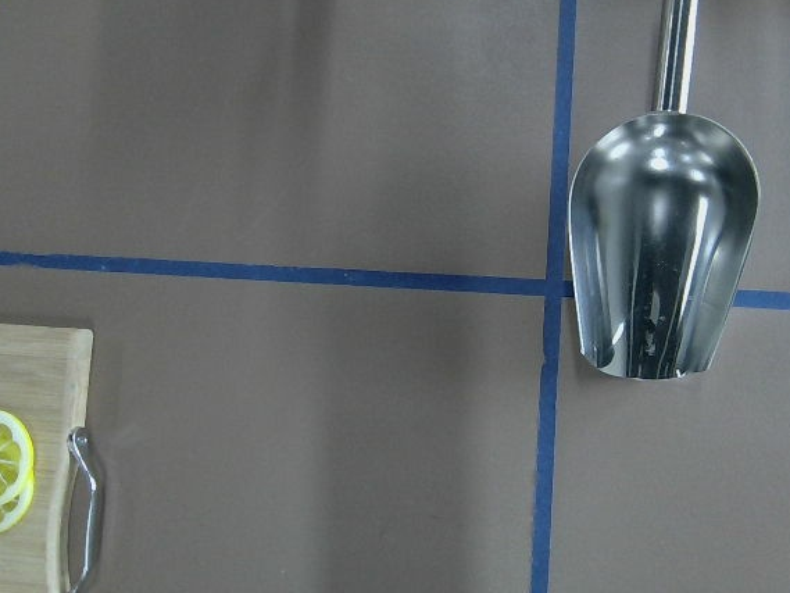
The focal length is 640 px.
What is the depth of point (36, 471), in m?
0.391
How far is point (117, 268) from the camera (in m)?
0.416
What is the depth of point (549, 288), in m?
0.383
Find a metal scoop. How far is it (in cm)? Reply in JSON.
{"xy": [665, 190], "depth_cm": 34.2}
